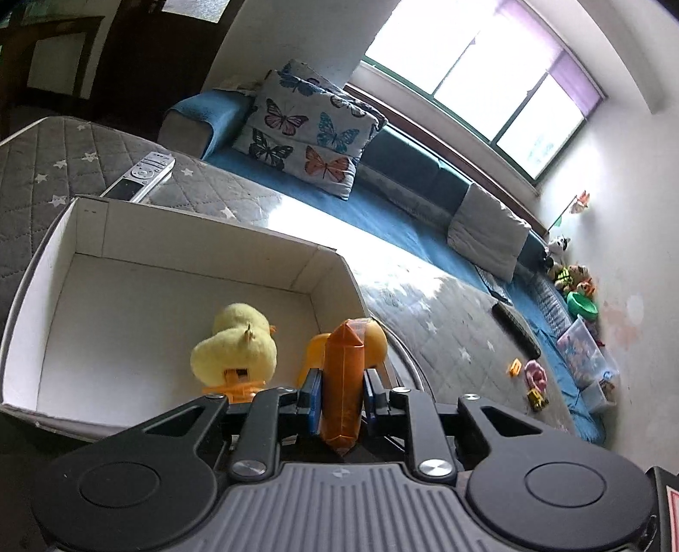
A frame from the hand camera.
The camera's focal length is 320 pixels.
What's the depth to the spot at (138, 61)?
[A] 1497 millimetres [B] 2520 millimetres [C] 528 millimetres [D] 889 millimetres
A
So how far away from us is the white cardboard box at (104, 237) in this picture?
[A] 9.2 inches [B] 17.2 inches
A
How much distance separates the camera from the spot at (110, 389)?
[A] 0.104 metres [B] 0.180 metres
B
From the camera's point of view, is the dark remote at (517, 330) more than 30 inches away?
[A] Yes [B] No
B
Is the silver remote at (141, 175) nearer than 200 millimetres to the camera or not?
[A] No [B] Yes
A
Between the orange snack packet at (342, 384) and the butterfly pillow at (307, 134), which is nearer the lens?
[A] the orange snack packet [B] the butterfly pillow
A
